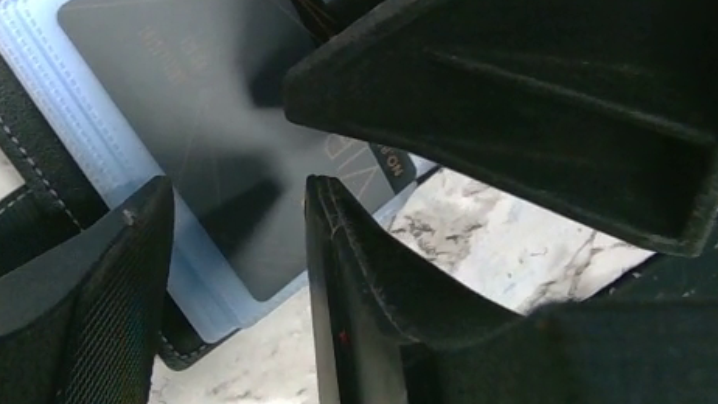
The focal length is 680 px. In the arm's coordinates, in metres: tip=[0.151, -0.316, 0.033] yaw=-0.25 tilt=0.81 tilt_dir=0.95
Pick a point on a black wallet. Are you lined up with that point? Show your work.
Black wallet: pixel (53, 207)
Spot straight below the gripper: (216, 173)
Gap right in the picture ~ -0.038 m
Gap up in the picture ~ -0.005 m
Picture right, in the arm's axes = (cos(yaw), sin(yaw)) = (cos(-0.25), sin(-0.25)) = (0.969, -0.247)
Picture up, in the arm's axes = (-sin(yaw), cos(yaw)) = (0.247, 0.969)
Move = gap right * picture right + gap up * picture up = -0.038 * (0.969, -0.247) + (-0.005) * (0.247, 0.969) = (-0.038, 0.005) m
New position = tip + move = (0.151, -0.316) + (-0.038, 0.005) = (0.113, -0.311) m
Length of the move = sqrt((-0.038)**2 + 0.005**2) = 0.038 m
Lined up (within 0.02 m)? 0.038 >= 0.02, so no
